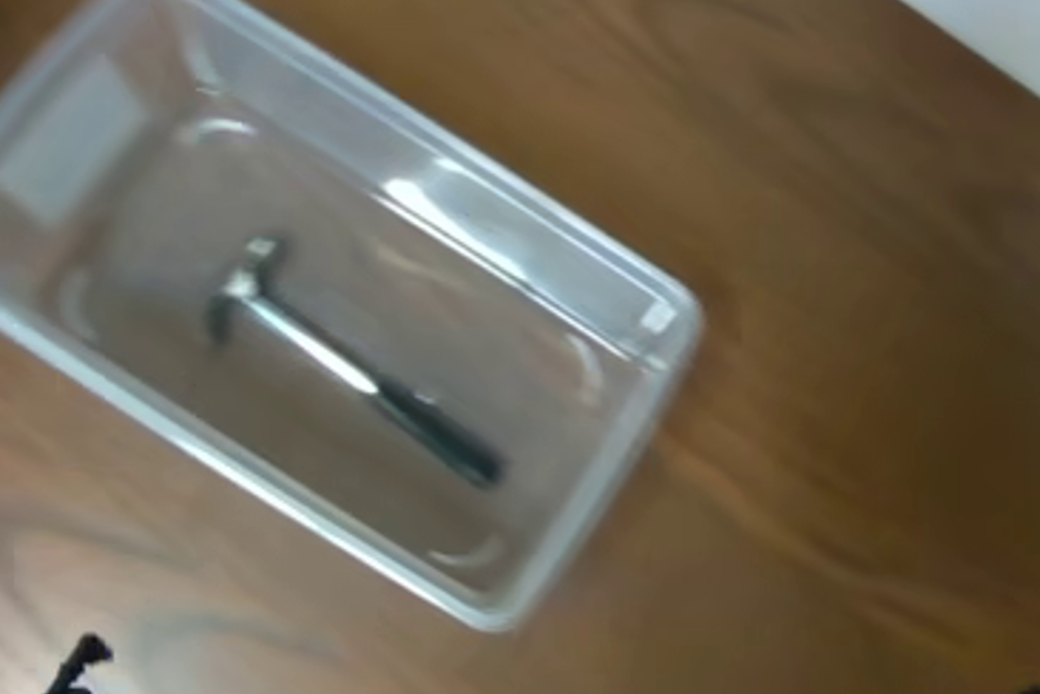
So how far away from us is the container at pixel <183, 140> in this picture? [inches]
20.5 inches
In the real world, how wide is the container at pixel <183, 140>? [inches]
8.2 inches
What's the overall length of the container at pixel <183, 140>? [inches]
14.0 inches
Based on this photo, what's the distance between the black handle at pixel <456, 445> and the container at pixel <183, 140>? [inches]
9.2 inches
